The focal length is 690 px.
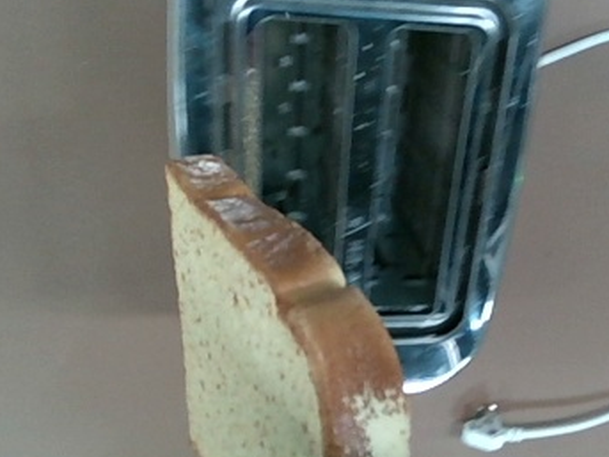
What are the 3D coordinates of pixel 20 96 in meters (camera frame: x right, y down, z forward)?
(-0.173, -0.080, 0.452)

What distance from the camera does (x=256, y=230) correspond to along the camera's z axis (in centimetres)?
16.2

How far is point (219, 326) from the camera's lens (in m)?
0.180

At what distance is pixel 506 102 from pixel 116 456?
44.8cm

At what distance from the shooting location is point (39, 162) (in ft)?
1.547

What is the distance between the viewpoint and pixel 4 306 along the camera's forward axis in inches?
20.23

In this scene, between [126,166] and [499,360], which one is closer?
[126,166]

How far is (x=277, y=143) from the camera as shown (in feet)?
0.993

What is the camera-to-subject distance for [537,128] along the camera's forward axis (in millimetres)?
490

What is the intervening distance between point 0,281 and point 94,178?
0.340ft

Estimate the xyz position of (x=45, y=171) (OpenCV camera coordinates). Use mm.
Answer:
(-166, -36, 474)

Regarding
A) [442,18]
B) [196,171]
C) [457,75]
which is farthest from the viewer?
[457,75]

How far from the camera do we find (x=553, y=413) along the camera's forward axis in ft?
2.014

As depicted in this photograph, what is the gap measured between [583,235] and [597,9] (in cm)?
17.6

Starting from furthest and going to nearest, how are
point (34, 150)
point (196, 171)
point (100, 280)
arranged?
point (100, 280) → point (34, 150) → point (196, 171)

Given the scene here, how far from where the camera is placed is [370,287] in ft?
1.144

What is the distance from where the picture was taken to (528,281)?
0.549m

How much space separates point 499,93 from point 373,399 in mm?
199

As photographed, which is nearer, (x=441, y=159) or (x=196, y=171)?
(x=196, y=171)

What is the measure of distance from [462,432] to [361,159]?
0.397 m

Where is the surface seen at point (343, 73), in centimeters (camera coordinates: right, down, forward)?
(1.7, -6.4, 28.9)

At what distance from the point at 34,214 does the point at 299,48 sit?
10.71 inches
